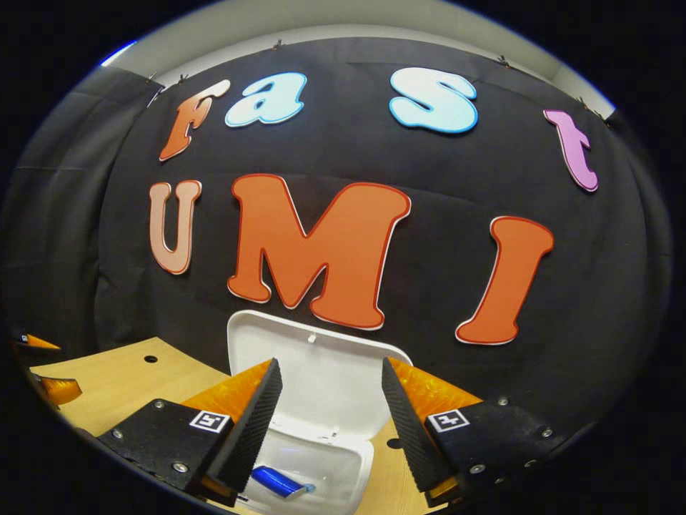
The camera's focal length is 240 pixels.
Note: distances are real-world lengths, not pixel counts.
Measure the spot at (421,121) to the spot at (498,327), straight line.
Close to 16.7 in.
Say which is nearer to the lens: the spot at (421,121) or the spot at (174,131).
The spot at (421,121) is nearer.
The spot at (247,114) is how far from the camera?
Maybe 15.5 in.
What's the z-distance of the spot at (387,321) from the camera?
Around 15.0 in.
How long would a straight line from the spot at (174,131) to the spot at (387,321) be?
About 31.4 in apart.
